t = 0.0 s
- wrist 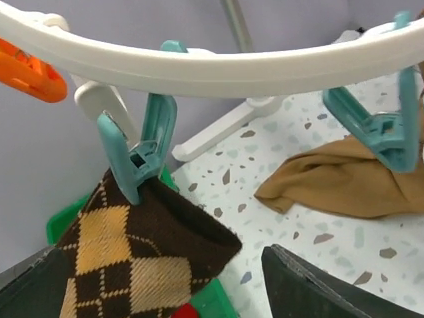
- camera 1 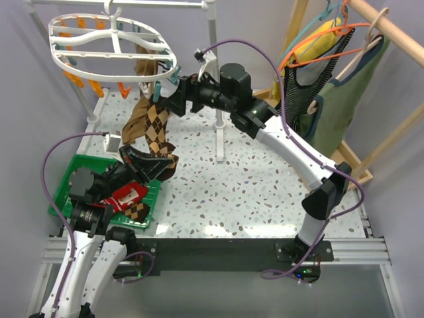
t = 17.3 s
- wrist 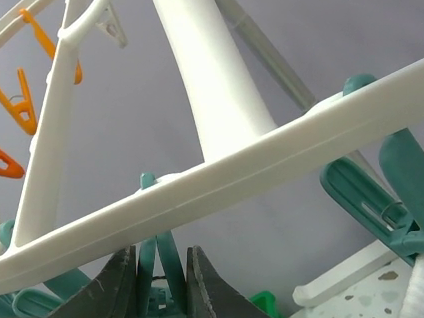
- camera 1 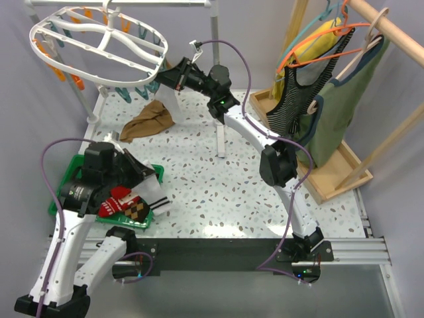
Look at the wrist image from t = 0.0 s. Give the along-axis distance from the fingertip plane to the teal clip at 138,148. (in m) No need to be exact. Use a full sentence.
The fingertips would draw level with the teal clip at 138,148 after a forward move of 0.04m.
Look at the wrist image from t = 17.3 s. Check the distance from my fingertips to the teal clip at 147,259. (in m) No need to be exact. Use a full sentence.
The teal clip at 147,259 lies roughly 0.02m from the fingertips.
